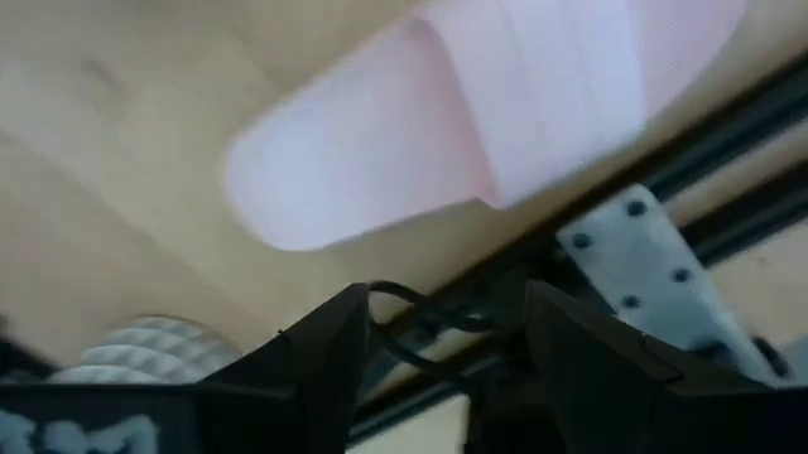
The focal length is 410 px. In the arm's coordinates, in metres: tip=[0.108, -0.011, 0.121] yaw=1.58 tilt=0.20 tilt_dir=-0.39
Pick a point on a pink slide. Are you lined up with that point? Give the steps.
Pink slide: pixel (503, 88)
Going straight down, the gripper lands at: (444, 149)
Offset right in the image ≈ 0.021 m
Offset up in the image ≈ 0.038 m
Image right, in the arm's axes = (cos(yaw), sin(yaw)) = (cos(1.58), sin(1.58)) = (-0.009, 1.000)
Image up, in the arm's axes = (-sin(yaw), cos(yaw)) = (-1.000, -0.009)
Move = offset right × image right + offset up × image up = 0.021 × (-0.009, 1.000) + 0.038 × (-1.000, -0.009) = (-0.038, 0.021) m
Target = tip + move = (0.108, -0.011) + (-0.038, 0.021) = (0.070, 0.010) m
Distance to move = √((-0.038)² + 0.021²) = 0.043 m
Lined up (within 0.02 m)? 0.043 ≥ 0.02, so no
